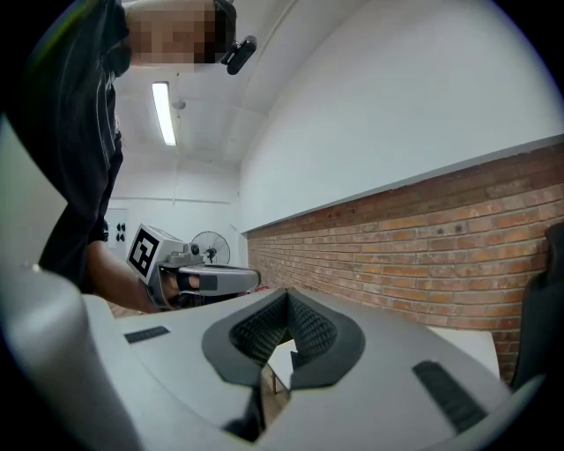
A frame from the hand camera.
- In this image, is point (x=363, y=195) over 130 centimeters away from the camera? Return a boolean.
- false
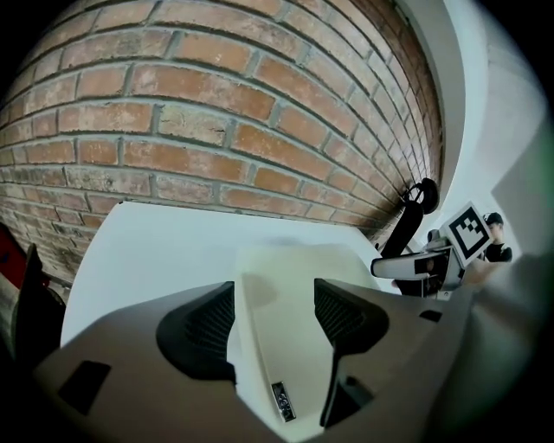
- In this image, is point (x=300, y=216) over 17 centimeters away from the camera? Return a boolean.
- true
